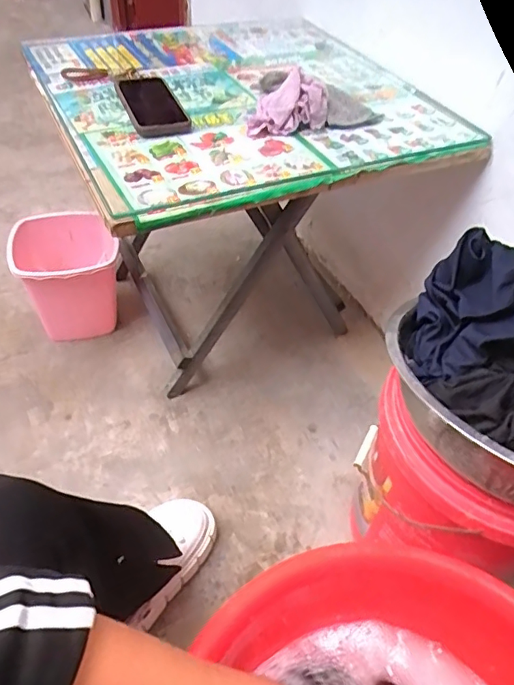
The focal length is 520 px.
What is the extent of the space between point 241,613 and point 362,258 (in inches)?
36.78

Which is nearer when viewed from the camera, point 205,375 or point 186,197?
point 186,197

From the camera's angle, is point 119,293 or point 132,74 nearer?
point 132,74

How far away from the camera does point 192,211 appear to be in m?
0.624

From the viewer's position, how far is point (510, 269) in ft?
1.829

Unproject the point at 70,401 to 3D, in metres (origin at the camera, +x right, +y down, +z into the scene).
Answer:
(-0.366, 0.116, 1.015)

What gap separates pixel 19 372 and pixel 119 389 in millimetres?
206

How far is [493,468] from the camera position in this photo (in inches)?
18.95

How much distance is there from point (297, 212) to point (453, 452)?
46.7 centimetres

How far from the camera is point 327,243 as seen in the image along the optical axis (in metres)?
1.305

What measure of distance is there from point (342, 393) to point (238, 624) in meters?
0.696

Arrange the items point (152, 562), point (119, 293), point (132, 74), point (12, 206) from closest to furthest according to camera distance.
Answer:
1. point (152, 562)
2. point (132, 74)
3. point (119, 293)
4. point (12, 206)

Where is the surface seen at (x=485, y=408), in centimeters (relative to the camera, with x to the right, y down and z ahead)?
(22.8, 6.6, 51.4)

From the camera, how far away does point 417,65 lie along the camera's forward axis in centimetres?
99.4

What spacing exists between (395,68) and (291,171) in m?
0.516

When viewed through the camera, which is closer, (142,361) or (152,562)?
(152,562)

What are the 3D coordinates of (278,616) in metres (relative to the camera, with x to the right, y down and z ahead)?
(0.020, 0.254, 0.479)

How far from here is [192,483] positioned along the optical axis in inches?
35.98

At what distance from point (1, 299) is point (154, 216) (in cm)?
71.6

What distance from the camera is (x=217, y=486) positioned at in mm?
916

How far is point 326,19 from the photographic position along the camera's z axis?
1.103 metres

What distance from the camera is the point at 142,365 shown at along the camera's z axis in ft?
3.521

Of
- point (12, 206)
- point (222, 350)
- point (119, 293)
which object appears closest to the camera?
point (222, 350)
